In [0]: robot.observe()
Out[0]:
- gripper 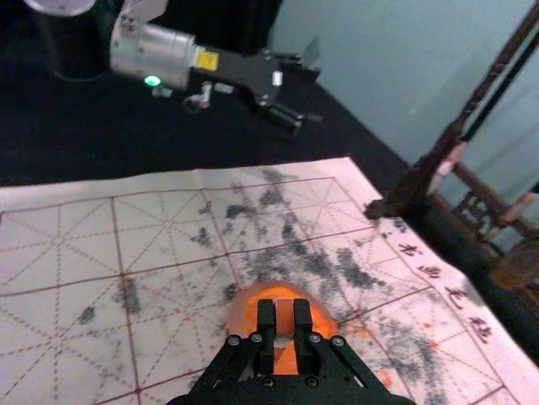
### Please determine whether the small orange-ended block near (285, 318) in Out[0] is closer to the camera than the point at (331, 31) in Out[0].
Yes.

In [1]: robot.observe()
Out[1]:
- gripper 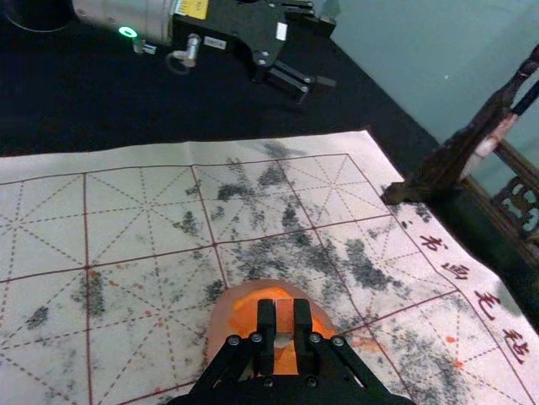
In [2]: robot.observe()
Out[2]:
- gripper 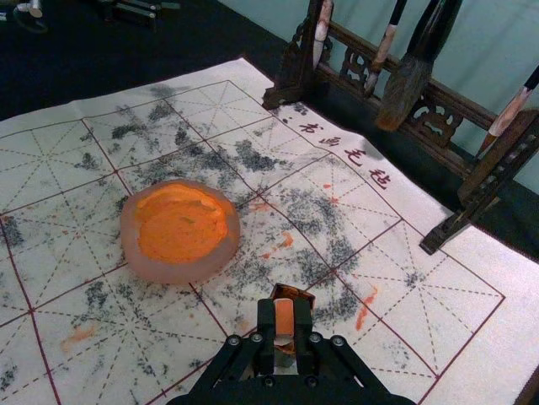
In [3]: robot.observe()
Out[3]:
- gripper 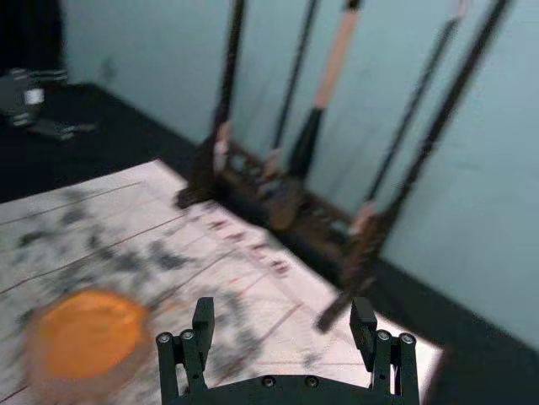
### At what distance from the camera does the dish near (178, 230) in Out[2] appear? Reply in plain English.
Somewhere near 10.5 inches.

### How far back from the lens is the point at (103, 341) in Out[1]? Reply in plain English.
Close to 8.6 inches.

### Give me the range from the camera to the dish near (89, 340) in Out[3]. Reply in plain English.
About 10.7 inches.

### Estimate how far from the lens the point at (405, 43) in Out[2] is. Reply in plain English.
I'd estimate 16.3 inches.

